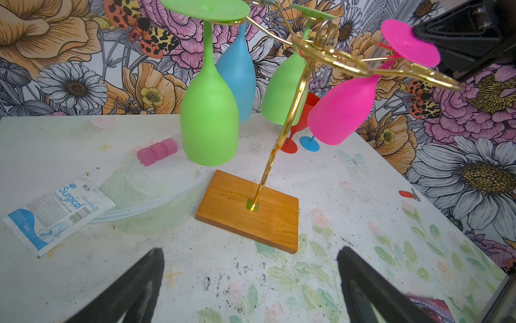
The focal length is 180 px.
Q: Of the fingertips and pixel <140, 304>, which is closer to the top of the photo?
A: the fingertips
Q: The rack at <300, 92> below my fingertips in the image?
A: no
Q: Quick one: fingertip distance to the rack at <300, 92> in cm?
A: 19.4
